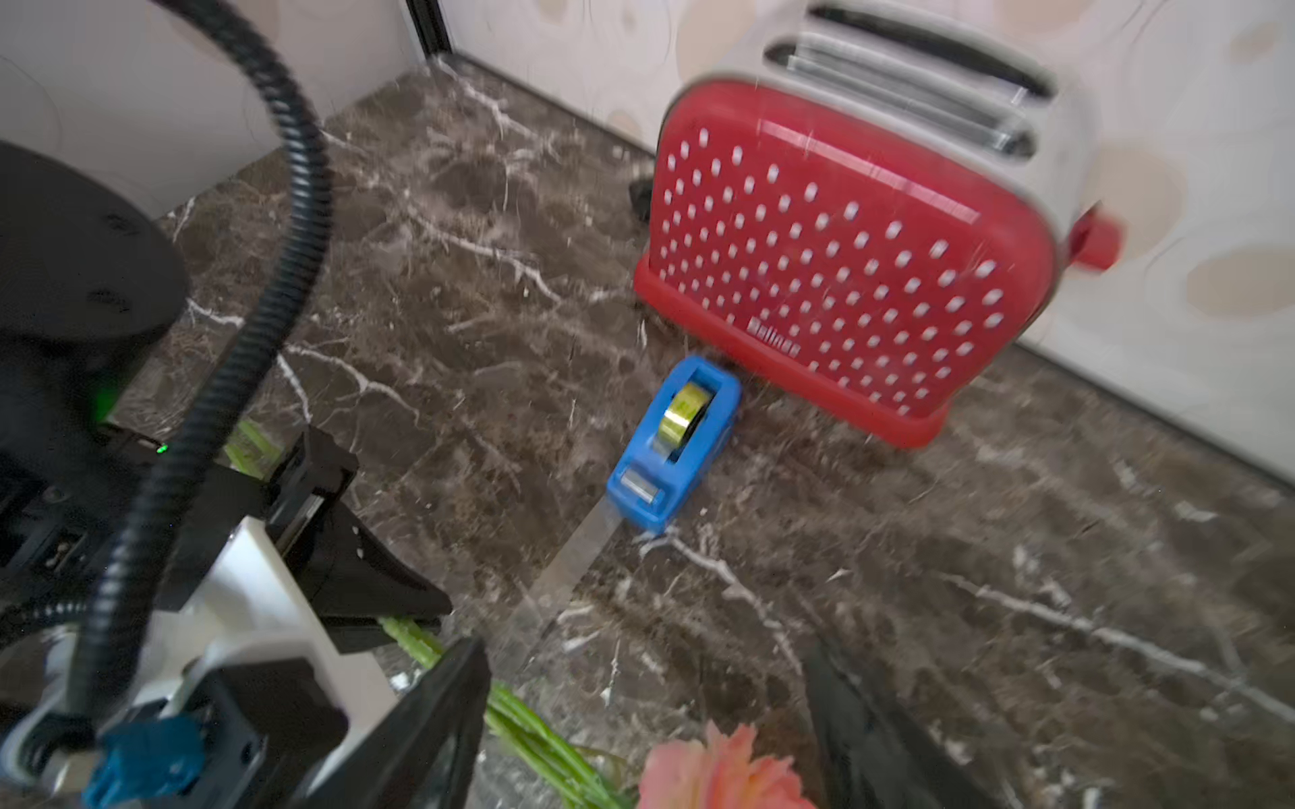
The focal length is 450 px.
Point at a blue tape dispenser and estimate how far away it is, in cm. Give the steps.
Position in the image: (685, 428)
Edges: (628, 519), (720, 369)
Size in pixels = √((720 − 628)² + (519 − 369)²) = 176 px
Real size ≈ 12.1 cm
Depth = focal length × real size ÷ size in pixels = 450 × 12.1 ÷ 176 = 30.9 cm
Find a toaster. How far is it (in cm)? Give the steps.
Position in the image: (870, 223)
Edges: (676, 97), (1047, 300)
Size in pixels = √((1047 − 676)² + (300 − 97)²) = 423 px
Real size ≈ 23.1 cm
Depth = focal length × real size ÷ size in pixels = 450 × 23.1 ÷ 423 = 24.6 cm
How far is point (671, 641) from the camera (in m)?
0.30
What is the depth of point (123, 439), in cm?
16.1
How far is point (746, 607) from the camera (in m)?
0.31
